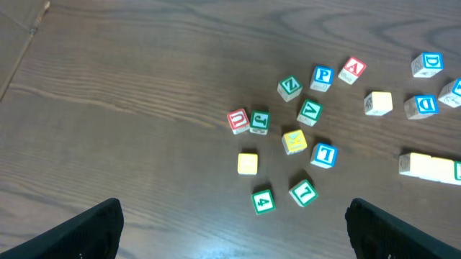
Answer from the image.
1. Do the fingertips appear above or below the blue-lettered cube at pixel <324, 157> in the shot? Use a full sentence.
The fingertips appear below the blue-lettered cube at pixel <324, 157> in the shot.
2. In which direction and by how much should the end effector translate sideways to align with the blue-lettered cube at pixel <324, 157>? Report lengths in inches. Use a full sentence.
The lateral move that lines the hand up with the blue-lettered cube at pixel <324, 157> is 5.6 inches right.
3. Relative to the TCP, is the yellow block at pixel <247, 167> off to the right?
Yes
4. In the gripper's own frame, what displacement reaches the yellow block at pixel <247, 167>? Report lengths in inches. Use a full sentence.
The fingertips will meet the yellow block at pixel <247, 167> after a gripper-frame move of 1.0 inches right, 5.7 inches down and 9.3 inches forward.
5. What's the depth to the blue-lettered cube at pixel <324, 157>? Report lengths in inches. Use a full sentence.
The z-distance from the camera to the blue-lettered cube at pixel <324, 157> is 14.3 inches.
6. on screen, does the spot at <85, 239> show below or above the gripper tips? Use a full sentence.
In the picture, the spot at <85, 239> is below the gripper tips.
